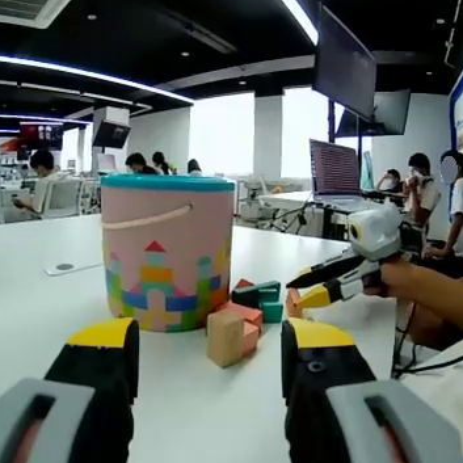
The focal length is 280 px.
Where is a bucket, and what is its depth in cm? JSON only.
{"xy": [165, 223], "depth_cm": 32.1}
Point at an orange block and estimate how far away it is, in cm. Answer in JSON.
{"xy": [256, 315], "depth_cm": 33.7}
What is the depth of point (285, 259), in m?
0.674
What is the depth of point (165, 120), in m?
6.166
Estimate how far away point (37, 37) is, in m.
2.844
